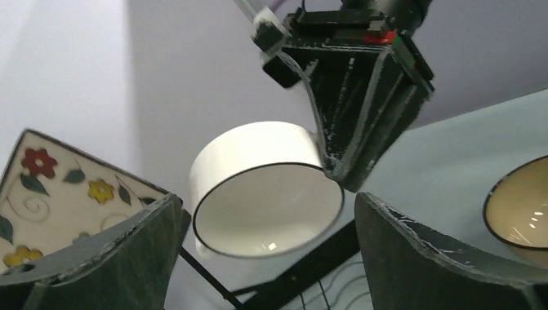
(1) How far off is the spot at (55,27) from whoever took this picture in inches?
Solution: 26.2 in.
(2) What distance is the spot at (320,294) from the camera at in inches?
Solution: 20.4 in.
(3) In terms of depth, which comes first from the camera: the spot at (133,170) or the spot at (429,239)?
Solution: The spot at (429,239).
(4) At what distance from the camera does the spot at (44,20) appear in inches?
Solution: 25.9 in.
